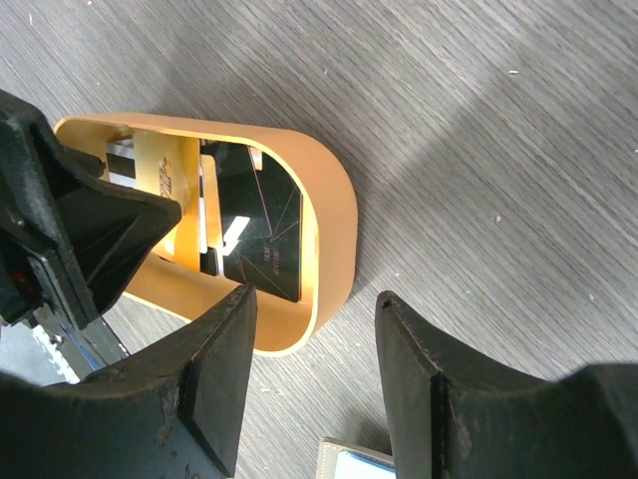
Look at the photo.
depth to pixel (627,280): 15cm.
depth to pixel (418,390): 8cm.
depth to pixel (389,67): 17cm.
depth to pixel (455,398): 6cm.
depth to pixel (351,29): 18cm.
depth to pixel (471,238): 18cm.
